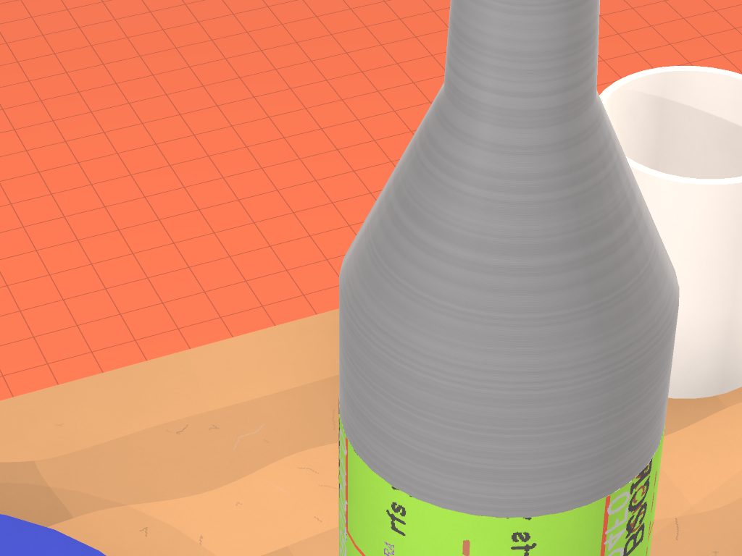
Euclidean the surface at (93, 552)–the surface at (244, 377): 11 cm
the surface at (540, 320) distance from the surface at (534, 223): 2 cm
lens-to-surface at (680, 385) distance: 75 cm
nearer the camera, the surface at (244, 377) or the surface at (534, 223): the surface at (534, 223)
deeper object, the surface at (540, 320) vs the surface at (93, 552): the surface at (93, 552)
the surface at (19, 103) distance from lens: 253 cm
